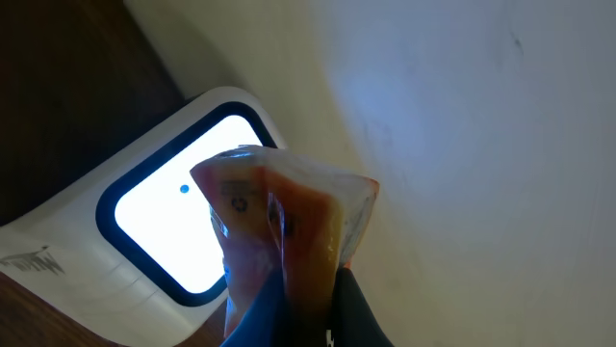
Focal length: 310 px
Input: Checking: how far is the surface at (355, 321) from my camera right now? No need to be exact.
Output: The camera is separated from the surface at (355, 321) by 6 centimetres.
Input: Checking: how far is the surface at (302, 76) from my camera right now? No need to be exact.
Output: The camera is separated from the surface at (302, 76) by 18 centimetres.
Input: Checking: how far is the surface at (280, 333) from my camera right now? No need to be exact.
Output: The camera is separated from the surface at (280, 333) by 6 centimetres.
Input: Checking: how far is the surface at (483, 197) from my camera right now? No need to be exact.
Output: The camera is separated from the surface at (483, 197) by 18 centimetres.
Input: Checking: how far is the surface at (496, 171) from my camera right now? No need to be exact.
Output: The camera is separated from the surface at (496, 171) by 17 centimetres.
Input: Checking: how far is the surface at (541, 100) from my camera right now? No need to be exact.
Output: The camera is separated from the surface at (541, 100) by 14 centimetres.
